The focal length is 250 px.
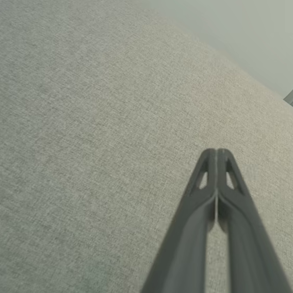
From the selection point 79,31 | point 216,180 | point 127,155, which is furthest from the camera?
point 79,31

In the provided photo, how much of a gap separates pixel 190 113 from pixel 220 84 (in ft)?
0.339

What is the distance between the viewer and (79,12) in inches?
12.05

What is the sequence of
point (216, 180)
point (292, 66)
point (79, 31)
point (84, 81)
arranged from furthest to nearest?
1. point (292, 66)
2. point (79, 31)
3. point (84, 81)
4. point (216, 180)

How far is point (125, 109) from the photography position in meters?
0.233

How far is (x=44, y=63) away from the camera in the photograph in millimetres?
232

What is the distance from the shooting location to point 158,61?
305 mm

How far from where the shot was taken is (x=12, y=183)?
170mm

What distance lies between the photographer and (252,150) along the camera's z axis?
0.887 feet

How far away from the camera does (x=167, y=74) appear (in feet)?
0.971

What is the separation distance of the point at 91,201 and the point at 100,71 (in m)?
0.131

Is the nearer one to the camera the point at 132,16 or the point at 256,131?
the point at 256,131

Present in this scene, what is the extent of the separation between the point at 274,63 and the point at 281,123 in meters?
0.440

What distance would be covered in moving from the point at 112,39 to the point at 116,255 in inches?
9.10

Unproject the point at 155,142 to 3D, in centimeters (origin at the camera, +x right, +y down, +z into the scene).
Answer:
(0.9, -0.4, 22.3)

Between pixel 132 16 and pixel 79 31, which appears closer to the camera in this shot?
pixel 79 31

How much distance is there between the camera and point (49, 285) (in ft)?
0.493

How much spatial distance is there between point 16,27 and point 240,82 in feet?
0.965

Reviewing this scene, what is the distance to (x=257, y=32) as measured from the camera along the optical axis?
2.166 feet

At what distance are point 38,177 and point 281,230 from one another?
0.206 m

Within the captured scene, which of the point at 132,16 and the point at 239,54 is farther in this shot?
the point at 239,54

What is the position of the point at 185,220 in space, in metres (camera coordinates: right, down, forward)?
(0.011, 0.020, 0.068)

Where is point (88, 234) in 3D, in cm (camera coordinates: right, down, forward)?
(-3.5, 5.4, 16.8)
